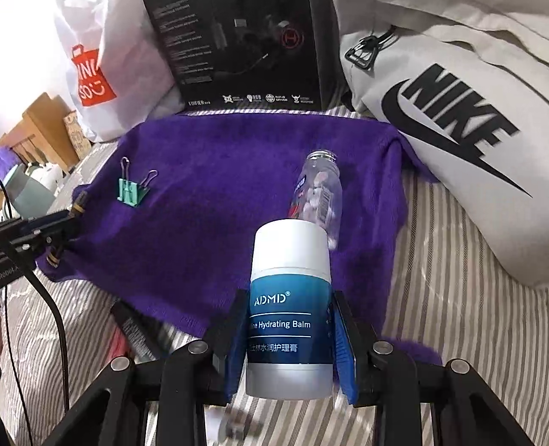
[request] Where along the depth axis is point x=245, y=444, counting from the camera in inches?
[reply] 5.0
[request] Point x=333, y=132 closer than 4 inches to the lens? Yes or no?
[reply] no
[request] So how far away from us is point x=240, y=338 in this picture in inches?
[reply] 3.5
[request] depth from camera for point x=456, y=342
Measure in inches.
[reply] 5.2
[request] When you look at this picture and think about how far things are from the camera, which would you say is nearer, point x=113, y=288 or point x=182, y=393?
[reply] point x=182, y=393
